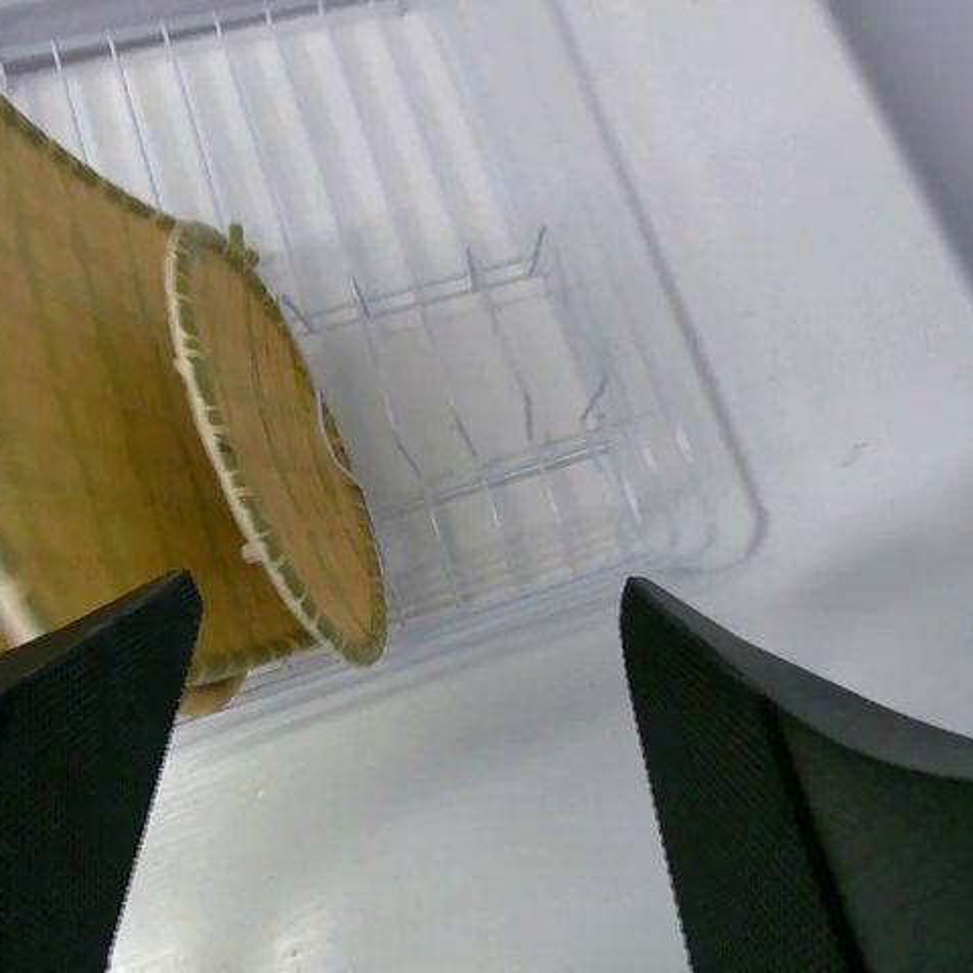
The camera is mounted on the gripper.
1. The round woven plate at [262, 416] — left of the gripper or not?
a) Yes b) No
a
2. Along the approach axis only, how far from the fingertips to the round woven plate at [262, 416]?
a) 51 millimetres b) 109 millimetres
b
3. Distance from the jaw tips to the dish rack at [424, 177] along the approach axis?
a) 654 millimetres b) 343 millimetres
b
